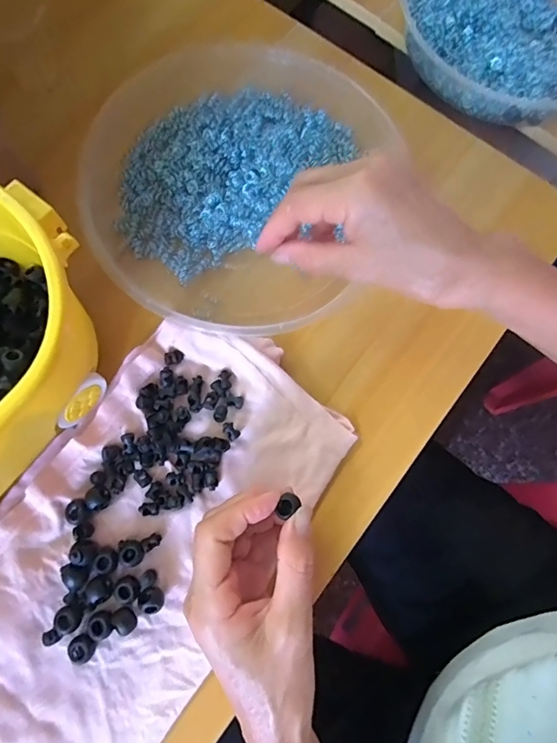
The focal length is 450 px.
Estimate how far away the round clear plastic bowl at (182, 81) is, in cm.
34.0
